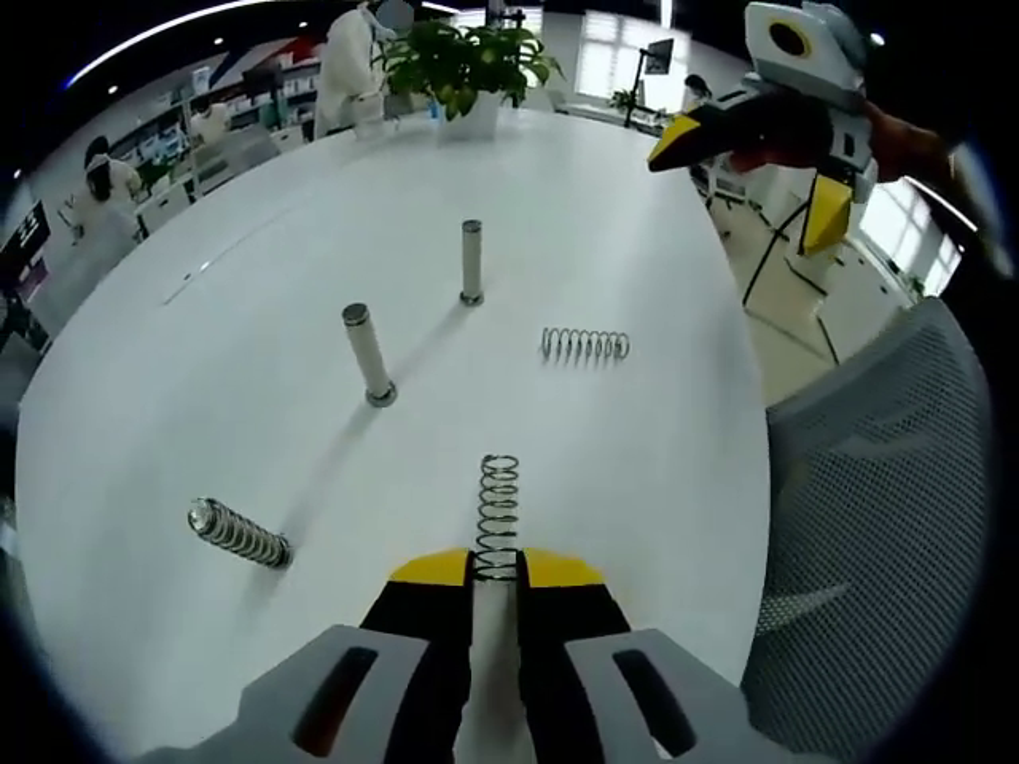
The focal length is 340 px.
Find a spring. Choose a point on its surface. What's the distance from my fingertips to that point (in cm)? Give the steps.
Where the fingertips would meet: pixel (510, 555), depth ≈ 11.6 cm
Spring: pixel (497, 505), depth ≈ 14.2 cm
Forward = object depth - fingertip depth = 14.2 - 11.6 = 2.6 cm
Right of the fingertips ≈ -0.5 cm
Down from the fingertips ≈ -1.1 cm
Straight-line distance = sqrt(forward^2 + right^2 + down^2) = sqrt(2.6^2 + (-0.5)^2 + (-1.1)^2) = 2.9 cm
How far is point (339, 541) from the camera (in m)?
0.126
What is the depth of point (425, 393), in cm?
17.6
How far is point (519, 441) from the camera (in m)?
0.162
